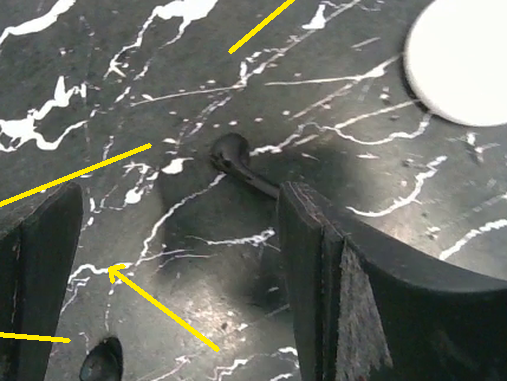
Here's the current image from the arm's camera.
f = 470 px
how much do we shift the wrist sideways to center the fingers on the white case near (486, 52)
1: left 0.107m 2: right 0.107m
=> 2
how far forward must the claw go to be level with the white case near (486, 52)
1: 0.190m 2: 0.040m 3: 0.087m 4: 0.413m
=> 2
